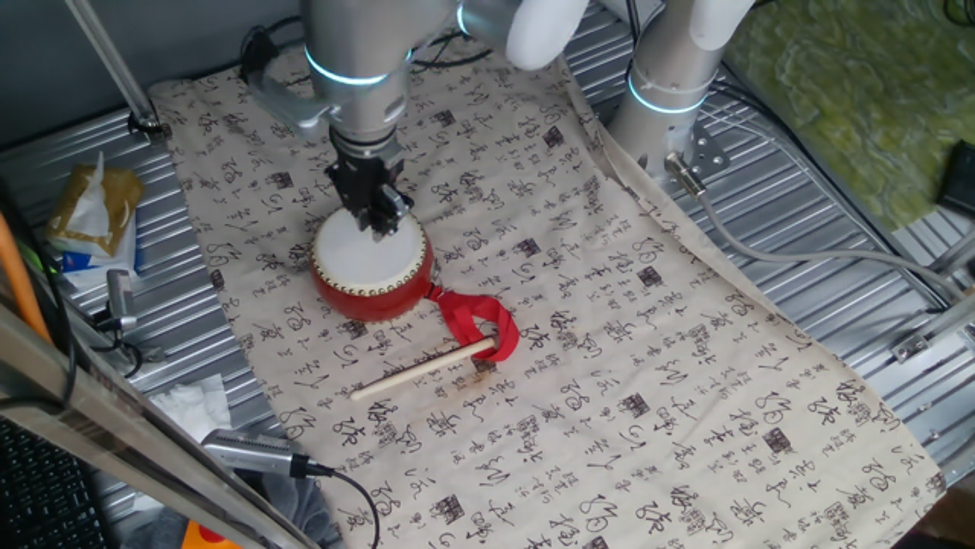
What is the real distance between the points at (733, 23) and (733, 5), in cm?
4.6
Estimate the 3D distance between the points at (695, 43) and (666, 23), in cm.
4.9
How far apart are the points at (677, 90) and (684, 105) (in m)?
0.041
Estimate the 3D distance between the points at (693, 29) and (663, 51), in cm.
6.6
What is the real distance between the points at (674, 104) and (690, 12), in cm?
17.7
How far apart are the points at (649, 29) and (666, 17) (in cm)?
5.1
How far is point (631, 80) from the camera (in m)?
1.095
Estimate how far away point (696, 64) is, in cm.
99.3
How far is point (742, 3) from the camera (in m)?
0.911
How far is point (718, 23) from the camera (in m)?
0.920
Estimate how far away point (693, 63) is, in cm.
99.0
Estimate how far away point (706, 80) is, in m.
1.035
